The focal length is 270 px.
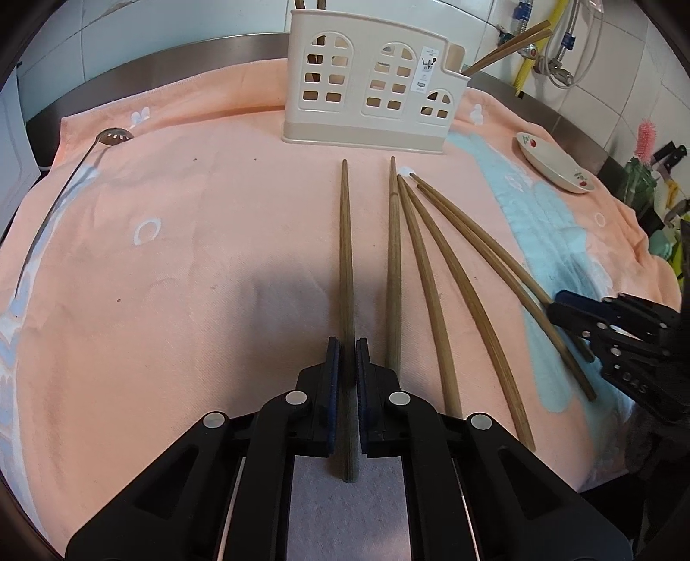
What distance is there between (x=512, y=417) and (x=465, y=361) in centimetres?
4.7

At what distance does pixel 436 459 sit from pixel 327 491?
0.216 ft

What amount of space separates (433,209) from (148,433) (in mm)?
246

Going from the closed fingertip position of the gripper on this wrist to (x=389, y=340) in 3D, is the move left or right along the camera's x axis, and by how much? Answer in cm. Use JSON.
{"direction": "right", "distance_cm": 2.2}

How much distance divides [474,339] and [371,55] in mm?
244

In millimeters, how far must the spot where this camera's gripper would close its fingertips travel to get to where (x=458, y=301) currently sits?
77

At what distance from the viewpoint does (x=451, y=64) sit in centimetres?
20.9

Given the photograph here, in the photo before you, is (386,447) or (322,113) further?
(322,113)

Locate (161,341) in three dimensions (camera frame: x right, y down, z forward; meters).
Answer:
(-0.097, 0.033, 0.110)

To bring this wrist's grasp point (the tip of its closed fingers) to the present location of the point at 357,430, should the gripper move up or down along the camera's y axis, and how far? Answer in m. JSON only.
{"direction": "down", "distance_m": 0.033}

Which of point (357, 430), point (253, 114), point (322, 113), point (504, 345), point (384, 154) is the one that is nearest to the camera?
point (357, 430)

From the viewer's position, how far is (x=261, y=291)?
13.9 centimetres

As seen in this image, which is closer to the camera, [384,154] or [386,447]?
[386,447]

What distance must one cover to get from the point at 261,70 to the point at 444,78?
0.740 feet

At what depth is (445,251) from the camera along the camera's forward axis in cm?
17.6

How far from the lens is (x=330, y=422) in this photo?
0.230 feet

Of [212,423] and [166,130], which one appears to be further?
[166,130]

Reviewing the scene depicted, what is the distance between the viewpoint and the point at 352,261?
0.530 feet

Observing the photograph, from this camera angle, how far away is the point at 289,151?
0.756 ft

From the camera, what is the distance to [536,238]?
8.57 inches

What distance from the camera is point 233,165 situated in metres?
0.206

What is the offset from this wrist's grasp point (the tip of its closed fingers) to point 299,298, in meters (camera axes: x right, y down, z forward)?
(-0.026, -0.024, 0.010)

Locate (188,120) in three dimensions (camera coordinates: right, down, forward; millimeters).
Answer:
(-205, -204, 251)

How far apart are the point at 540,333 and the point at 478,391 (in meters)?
0.077

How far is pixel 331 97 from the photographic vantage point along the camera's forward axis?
209 mm

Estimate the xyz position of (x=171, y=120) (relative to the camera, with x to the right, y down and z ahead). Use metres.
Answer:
(-0.227, -0.205, 0.241)

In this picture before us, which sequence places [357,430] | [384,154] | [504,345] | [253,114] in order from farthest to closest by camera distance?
[253,114] → [384,154] → [504,345] → [357,430]
